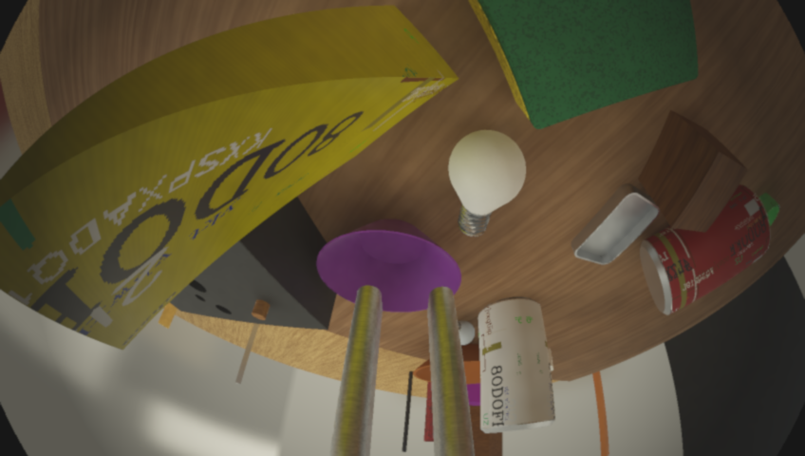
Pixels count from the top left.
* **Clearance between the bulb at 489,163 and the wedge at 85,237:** 1 inch
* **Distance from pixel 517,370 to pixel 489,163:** 7 inches
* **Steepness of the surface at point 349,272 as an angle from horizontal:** 53 deg
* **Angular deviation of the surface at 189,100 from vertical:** 0 deg
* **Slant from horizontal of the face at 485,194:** 11 deg
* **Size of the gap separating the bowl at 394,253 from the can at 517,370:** 3 inches
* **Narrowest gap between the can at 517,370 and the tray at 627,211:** 3 inches
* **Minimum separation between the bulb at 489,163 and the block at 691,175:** 4 inches
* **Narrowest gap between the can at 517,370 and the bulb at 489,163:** 5 inches
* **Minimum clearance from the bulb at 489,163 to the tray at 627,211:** 3 inches
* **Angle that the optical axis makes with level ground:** 43 deg
